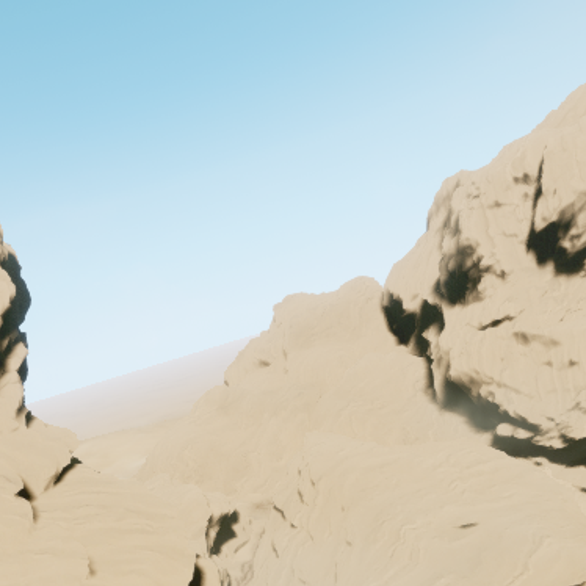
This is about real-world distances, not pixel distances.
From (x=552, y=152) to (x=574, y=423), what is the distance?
106 ft

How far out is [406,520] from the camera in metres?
44.1

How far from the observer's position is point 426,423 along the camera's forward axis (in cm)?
7787

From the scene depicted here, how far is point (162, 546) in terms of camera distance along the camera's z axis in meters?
26.7

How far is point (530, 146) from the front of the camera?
225 feet

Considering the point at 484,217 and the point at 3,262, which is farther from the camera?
the point at 484,217

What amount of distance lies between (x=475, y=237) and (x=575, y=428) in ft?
85.1

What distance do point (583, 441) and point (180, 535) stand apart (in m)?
54.5

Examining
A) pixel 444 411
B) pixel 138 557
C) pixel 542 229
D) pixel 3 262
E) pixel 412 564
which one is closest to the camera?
pixel 138 557

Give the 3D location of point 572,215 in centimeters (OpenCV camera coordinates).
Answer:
(3333, -898, 6828)

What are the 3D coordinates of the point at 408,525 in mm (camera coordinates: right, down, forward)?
(9518, 20030, 43311)

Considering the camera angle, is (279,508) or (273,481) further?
(273,481)

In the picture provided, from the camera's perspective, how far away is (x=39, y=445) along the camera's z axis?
97.2ft

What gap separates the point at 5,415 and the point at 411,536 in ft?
110

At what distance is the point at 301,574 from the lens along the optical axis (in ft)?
155

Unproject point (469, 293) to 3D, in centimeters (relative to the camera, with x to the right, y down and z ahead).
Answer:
(2409, 58, 7565)

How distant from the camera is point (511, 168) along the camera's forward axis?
68.3m

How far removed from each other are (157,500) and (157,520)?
1724mm

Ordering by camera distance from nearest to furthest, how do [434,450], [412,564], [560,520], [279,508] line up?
[412,564]
[560,520]
[279,508]
[434,450]

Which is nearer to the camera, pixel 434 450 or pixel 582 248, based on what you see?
pixel 434 450

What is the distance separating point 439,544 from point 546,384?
103 feet

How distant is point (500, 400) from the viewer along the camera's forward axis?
67789 mm

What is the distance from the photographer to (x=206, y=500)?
5167cm
